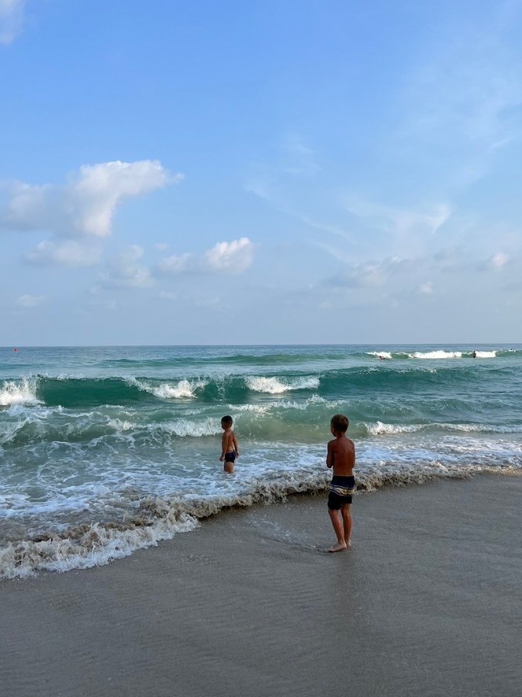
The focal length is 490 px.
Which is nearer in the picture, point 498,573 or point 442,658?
point 442,658

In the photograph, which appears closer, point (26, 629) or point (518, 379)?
point (26, 629)

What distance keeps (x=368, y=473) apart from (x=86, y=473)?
16.3ft

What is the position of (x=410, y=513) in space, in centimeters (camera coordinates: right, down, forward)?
(203, 224, 663)

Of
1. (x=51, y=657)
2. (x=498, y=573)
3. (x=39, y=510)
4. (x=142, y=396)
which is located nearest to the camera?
(x=51, y=657)

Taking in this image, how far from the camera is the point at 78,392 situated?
20362mm

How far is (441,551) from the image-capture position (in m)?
5.29

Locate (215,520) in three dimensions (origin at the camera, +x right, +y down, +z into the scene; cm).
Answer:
(-59, 226, 647)

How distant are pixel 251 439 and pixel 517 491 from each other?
623cm

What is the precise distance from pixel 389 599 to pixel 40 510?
4897 millimetres

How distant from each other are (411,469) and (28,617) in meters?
6.39

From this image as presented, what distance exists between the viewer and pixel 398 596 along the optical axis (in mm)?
4217

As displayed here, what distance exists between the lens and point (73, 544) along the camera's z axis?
18.1 feet

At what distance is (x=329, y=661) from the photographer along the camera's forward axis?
3289 mm

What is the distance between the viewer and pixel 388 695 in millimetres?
2927

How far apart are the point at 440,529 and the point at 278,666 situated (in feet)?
11.3

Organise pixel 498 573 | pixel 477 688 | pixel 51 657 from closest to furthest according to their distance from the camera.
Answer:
pixel 477 688
pixel 51 657
pixel 498 573

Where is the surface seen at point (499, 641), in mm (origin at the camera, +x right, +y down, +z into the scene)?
(1716, 2110, 3485)

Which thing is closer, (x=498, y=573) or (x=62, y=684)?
(x=62, y=684)

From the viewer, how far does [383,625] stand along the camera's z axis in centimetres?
376

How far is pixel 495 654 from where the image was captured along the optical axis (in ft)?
10.9

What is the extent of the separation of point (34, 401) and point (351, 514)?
15677mm

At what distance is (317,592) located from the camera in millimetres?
4335
